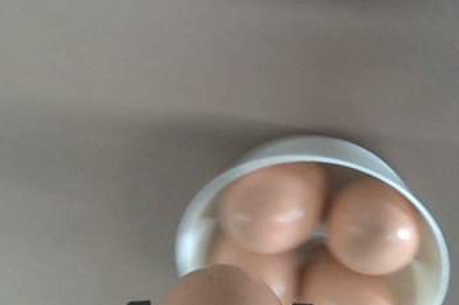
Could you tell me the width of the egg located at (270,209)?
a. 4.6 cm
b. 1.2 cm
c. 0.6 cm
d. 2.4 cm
a
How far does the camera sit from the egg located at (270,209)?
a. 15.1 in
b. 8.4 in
b
